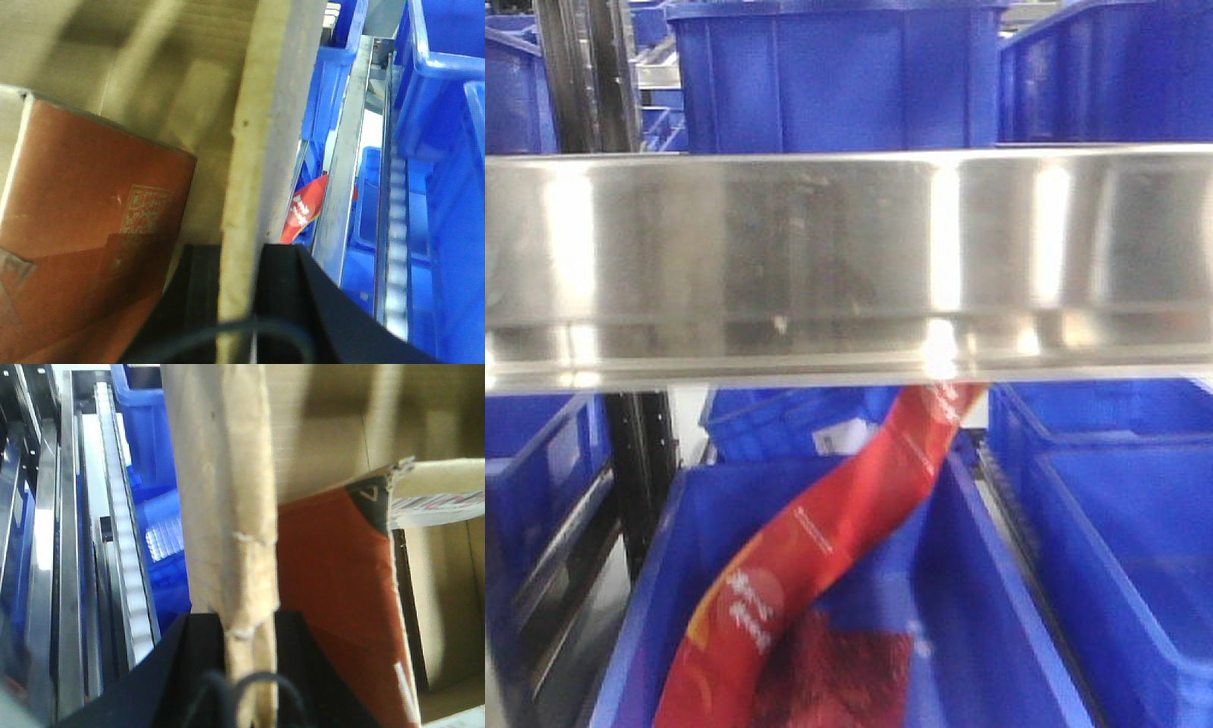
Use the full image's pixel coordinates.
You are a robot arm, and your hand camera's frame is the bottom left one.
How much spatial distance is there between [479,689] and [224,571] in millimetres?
295

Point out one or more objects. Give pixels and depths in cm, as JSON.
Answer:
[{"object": "red printed carton", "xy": [333, 591], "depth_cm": 18.8}]

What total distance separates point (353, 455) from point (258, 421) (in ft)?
0.818

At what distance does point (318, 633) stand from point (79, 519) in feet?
1.392

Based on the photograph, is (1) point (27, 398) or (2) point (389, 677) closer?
(2) point (389, 677)

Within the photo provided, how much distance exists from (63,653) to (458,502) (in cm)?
39.0

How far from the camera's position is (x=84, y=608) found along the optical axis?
1.467 ft

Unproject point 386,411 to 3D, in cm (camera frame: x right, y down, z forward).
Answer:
(12.8, -9.9, 31.7)

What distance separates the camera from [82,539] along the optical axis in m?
0.513

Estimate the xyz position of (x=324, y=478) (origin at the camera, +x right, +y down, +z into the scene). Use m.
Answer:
(0.073, -0.041, 0.303)

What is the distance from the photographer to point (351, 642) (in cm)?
18.2

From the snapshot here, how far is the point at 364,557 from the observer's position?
153 mm

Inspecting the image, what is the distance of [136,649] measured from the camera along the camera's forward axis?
1.458 ft

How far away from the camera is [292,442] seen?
298 millimetres

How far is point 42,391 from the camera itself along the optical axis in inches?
27.23

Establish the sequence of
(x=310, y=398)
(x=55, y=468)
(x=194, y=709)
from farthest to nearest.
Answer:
(x=55, y=468), (x=310, y=398), (x=194, y=709)

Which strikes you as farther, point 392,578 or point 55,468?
point 55,468

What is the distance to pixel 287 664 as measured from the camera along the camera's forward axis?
0.082 metres
